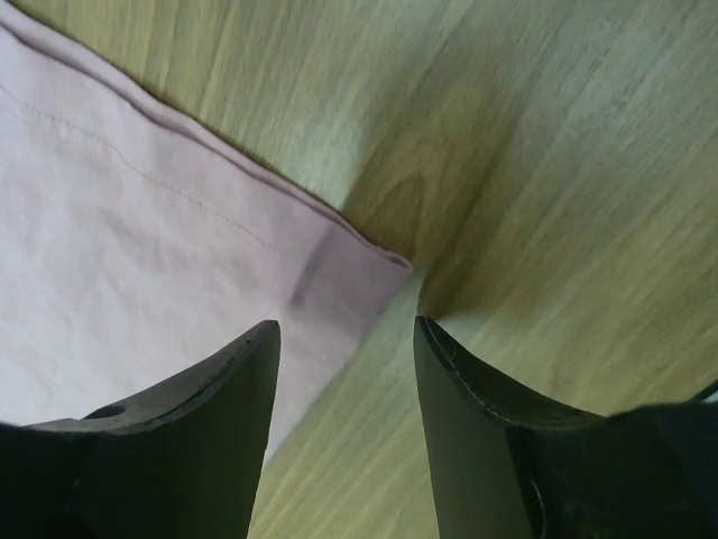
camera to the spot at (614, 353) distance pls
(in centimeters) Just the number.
14.5
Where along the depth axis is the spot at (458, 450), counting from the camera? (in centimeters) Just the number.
8.1
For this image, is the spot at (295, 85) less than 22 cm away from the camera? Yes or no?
Yes.
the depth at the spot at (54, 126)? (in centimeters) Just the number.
15.2
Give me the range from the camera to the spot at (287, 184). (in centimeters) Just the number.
14.3
